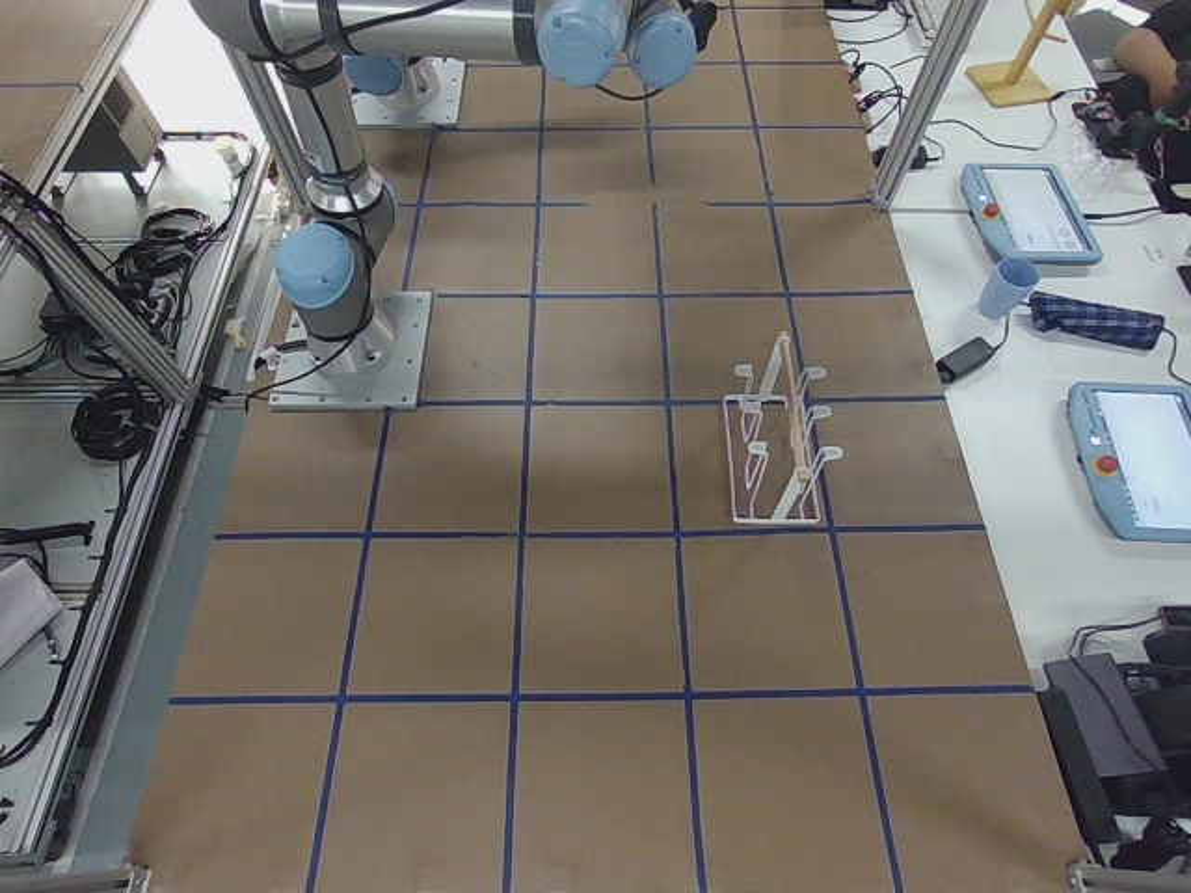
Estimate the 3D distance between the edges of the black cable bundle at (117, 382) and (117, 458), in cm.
23.1
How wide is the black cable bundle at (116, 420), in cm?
24.4
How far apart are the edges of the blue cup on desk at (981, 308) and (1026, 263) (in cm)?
11.4
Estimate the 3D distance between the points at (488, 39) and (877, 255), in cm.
95.2
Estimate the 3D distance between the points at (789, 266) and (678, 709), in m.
0.85
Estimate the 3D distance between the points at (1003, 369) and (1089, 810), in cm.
75.3
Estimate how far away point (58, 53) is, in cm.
163.4
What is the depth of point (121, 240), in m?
2.28
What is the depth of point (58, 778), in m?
1.50
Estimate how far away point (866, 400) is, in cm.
118.0
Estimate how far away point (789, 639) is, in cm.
97.9
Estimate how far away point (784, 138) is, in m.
1.52
